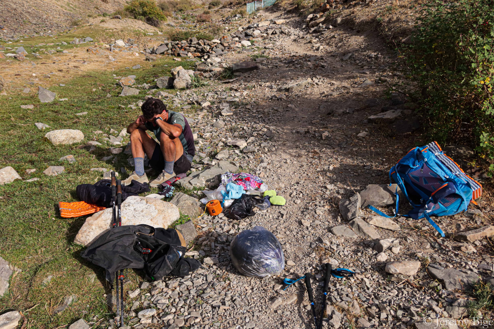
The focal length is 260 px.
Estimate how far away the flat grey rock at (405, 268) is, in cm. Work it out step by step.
Opposite edges: (385, 266), (420, 266)
Actual span: about 34.2 cm
Apparent span = 420 - 385 = 35 px
Depth = focal length * actual span / apparent span = 260 * 34.2 / 35 = 254.1 cm
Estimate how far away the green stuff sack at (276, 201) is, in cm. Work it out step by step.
Opposite edges: (269, 199), (285, 201)
Actual span: about 24.6 cm
Apparent span = sqrt((285 - 269)^2 + (201 - 199)^2) = 16 px
Depth = focal length * actual span / apparent span = 260 * 24.6 / 16 = 399.8 cm
